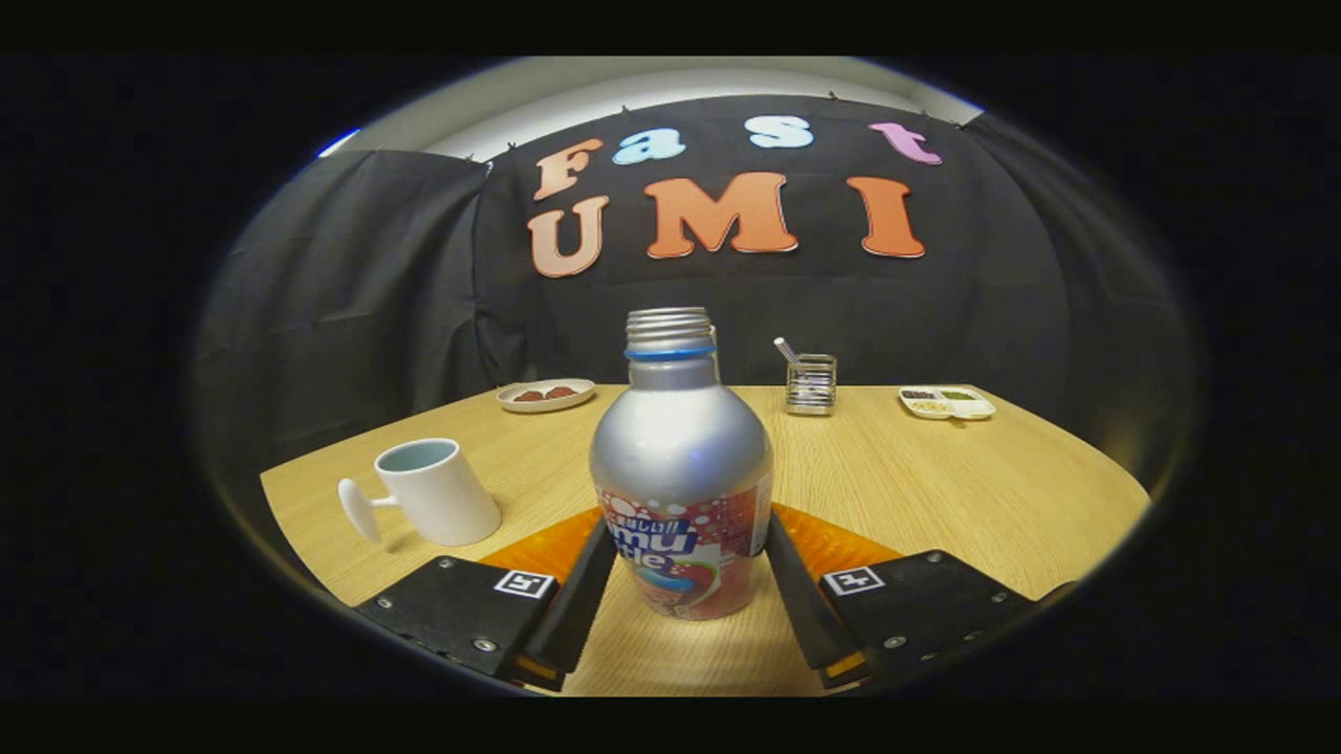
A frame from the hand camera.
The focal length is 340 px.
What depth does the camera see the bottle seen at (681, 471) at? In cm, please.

It's 9.7 centimeters away.

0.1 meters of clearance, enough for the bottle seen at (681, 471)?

yes

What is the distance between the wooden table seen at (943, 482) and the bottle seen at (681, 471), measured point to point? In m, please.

Around 0.305 meters, point to point.

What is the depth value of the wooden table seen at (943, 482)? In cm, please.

The wooden table seen at (943, 482) sits about 25.0 centimeters away.

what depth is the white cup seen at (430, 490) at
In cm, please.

The white cup seen at (430, 490) sits about 17.1 centimeters away.

